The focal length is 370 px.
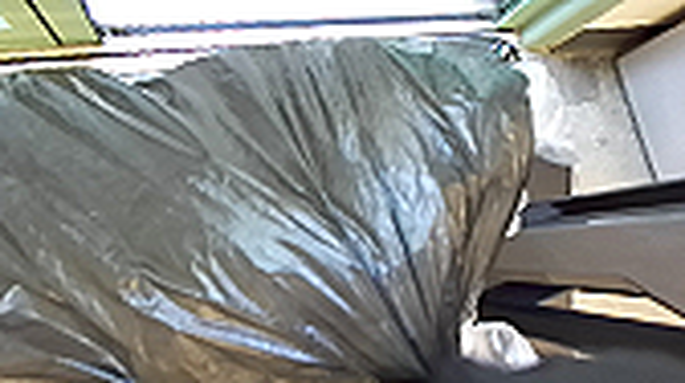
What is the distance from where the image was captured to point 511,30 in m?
1.009

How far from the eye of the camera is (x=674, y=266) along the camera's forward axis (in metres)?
0.192

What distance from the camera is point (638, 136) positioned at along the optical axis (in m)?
1.113

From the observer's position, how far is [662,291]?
198 millimetres

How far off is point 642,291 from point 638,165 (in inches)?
45.49

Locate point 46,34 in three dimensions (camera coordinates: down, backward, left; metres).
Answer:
(-0.302, -0.708, 0.566)

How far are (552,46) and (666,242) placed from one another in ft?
3.342

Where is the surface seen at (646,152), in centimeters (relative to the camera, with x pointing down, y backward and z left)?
(-11.8, -110.9, -91.2)

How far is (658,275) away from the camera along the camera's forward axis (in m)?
0.200

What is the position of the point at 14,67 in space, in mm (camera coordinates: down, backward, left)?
(-242, -715, 636)

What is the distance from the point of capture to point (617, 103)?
3.692 feet

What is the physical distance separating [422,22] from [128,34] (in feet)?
2.260

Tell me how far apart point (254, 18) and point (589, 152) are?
38.54 inches

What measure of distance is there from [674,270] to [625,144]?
114.2cm

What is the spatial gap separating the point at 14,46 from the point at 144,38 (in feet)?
0.752

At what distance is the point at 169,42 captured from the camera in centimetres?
80.1

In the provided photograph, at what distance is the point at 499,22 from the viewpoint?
39.74 inches

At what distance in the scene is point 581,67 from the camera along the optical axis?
111.3cm
